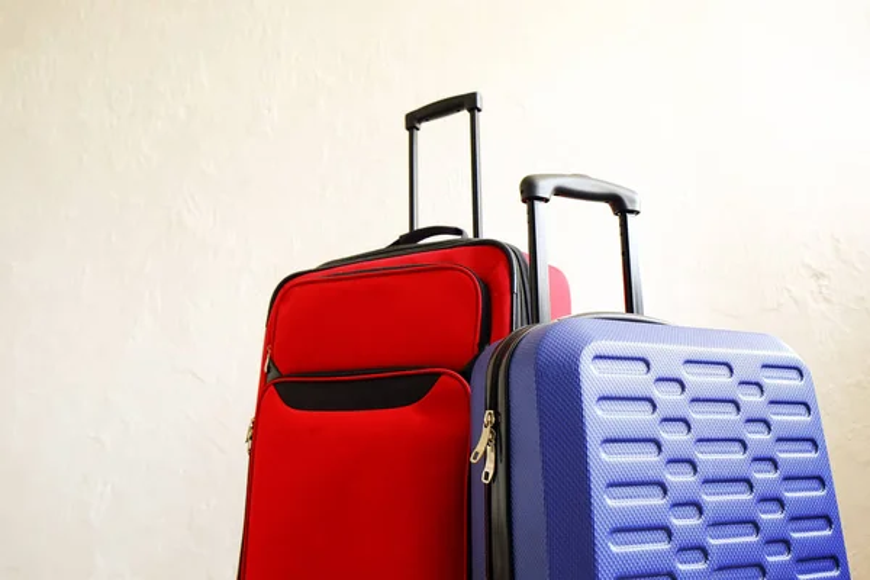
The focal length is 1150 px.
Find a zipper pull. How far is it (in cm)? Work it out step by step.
Location: (486, 447)
Endpoints: (485, 482), (489, 411)
Size in the image = √((489 - 485)² + (482 - 411)²) = 71 px
True size ≈ 9.0 cm
Depth = focal length × true size / size in the image = 1150 × 9.0 / 71 = 145.8 cm
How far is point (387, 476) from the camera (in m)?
1.583
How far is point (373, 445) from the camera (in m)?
1.610
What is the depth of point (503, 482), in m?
1.435
